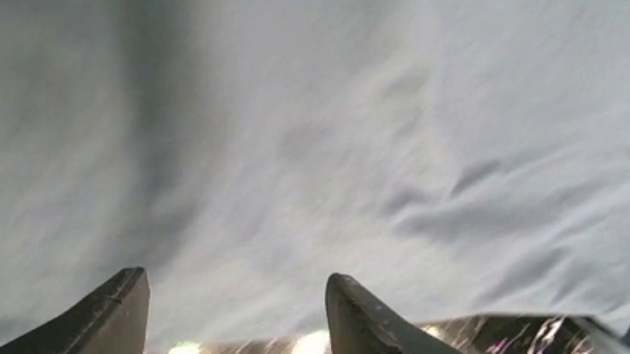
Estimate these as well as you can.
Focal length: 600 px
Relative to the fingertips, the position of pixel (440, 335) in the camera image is lower.
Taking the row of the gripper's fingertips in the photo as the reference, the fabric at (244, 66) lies above it.
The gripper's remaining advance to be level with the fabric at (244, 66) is 7.7 cm.
